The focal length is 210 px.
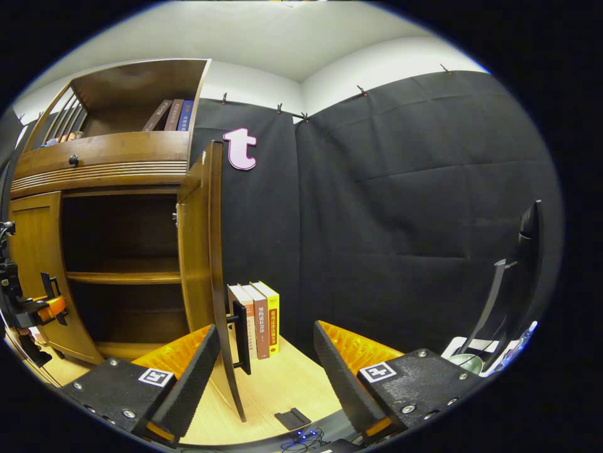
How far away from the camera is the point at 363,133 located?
0.935 metres

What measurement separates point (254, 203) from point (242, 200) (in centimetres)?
7.2

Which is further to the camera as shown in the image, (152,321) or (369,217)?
(369,217)

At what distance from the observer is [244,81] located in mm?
1670

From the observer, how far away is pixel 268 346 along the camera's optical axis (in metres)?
0.553

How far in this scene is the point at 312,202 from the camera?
122.8 cm

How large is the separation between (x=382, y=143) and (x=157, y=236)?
1122mm

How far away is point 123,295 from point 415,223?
49.46 inches

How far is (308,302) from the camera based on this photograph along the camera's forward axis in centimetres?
115.1

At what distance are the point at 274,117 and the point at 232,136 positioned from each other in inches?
16.74

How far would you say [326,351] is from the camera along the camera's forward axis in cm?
10.6

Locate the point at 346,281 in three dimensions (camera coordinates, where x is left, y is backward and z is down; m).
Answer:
(-0.237, -0.970, 0.311)

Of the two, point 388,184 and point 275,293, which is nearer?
point 275,293

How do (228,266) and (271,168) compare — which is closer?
(228,266)

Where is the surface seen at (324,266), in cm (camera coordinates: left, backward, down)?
(-13.3, -110.1, 25.1)

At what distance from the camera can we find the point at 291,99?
6.571 feet

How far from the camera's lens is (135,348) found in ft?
1.106

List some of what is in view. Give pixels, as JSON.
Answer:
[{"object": "light wooden floor", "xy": [280, 384]}]
